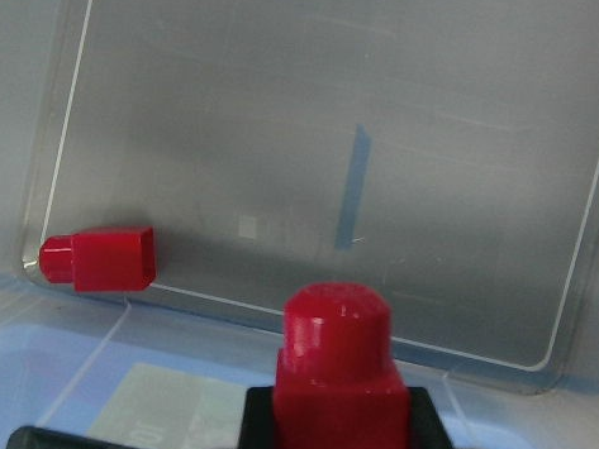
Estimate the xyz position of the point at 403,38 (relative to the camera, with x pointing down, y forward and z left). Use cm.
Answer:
(-10.7, 33.2, -5.9)

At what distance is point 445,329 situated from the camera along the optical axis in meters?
0.35

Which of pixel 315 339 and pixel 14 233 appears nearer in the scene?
pixel 315 339

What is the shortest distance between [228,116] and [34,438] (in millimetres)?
201

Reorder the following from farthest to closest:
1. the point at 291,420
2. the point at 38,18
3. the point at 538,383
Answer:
the point at 538,383 → the point at 38,18 → the point at 291,420

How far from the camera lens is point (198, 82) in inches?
13.14

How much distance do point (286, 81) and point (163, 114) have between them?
0.07 metres

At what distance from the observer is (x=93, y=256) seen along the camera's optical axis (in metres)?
0.31

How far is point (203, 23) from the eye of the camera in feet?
1.08

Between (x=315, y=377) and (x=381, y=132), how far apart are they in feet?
0.73

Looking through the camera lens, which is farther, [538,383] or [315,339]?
[538,383]

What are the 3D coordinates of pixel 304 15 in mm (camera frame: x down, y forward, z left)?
(-119, 330, -3)

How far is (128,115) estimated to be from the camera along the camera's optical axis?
0.34 m

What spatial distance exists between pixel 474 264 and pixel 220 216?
15.2 centimetres

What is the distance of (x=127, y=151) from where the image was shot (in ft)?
1.11

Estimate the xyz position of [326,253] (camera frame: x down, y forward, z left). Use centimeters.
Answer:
(1.7, 34.6, -1.6)

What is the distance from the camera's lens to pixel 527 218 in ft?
1.13

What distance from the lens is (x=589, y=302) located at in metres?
0.35

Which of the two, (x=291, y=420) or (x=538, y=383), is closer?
(x=291, y=420)

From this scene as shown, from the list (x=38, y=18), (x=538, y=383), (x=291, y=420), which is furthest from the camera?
(x=538, y=383)

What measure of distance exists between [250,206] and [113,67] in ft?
0.37

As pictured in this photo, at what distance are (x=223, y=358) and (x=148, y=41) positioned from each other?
182 millimetres

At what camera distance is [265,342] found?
342mm
